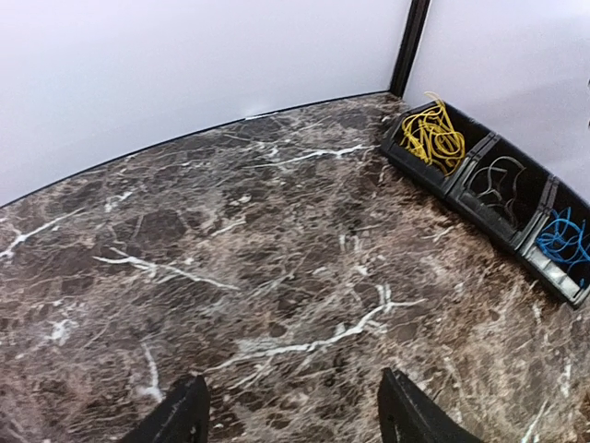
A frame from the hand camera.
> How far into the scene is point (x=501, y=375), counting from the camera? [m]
about 0.25 meters
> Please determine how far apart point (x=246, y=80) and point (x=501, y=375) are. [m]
about 0.55 meters
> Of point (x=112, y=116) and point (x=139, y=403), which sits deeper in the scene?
point (x=112, y=116)
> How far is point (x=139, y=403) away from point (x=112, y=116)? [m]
about 0.39 meters
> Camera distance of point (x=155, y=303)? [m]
about 0.28 meters
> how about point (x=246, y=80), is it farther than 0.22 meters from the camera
yes
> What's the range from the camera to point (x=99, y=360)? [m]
about 0.24 meters
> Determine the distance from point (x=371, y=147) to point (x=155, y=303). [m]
about 0.39 meters
